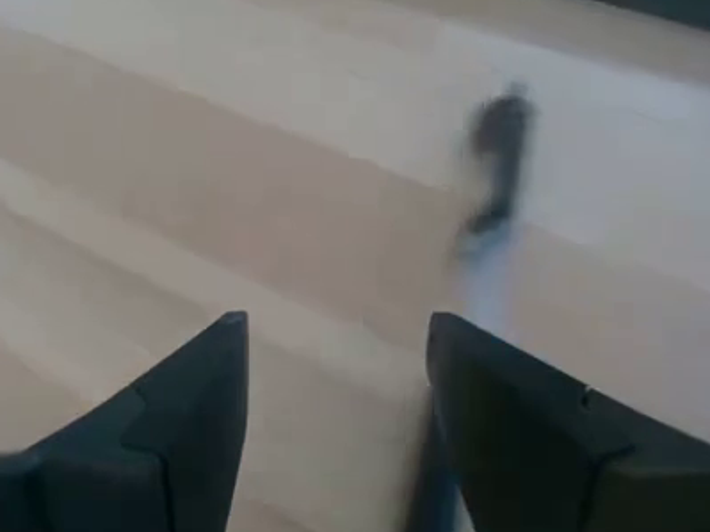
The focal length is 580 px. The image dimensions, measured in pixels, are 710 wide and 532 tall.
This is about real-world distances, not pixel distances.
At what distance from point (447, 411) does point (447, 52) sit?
0.140m

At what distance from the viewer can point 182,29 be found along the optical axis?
199 mm

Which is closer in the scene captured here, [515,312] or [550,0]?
[515,312]

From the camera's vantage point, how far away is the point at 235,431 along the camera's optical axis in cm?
9.1

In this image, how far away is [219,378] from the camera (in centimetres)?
7.8

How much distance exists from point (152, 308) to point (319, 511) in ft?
0.211

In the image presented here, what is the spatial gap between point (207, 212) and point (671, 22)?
6.89 inches

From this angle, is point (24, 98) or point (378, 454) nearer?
point (378, 454)

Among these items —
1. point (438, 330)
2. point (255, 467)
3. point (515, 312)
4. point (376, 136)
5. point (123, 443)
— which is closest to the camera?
point (123, 443)

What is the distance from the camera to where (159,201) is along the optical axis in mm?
162

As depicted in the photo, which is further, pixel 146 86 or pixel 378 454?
pixel 146 86

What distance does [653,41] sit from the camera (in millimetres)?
206

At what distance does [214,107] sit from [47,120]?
0.054 m

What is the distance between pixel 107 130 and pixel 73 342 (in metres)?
0.072

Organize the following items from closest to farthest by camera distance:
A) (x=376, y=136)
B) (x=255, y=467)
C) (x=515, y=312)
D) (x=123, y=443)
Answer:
1. (x=123, y=443)
2. (x=255, y=467)
3. (x=515, y=312)
4. (x=376, y=136)

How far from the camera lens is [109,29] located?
0.197m

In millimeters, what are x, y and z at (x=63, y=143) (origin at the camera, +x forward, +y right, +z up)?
(170, -91, 38)

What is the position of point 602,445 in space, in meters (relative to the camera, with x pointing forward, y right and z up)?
(0.064, 0.026, -0.019)

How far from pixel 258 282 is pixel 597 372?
86mm

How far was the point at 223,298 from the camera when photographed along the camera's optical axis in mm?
148

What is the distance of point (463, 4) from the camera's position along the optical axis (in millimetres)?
212

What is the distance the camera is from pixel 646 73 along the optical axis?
7.80 inches

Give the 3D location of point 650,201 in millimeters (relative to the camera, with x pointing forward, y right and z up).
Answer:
(172, 82, 18)
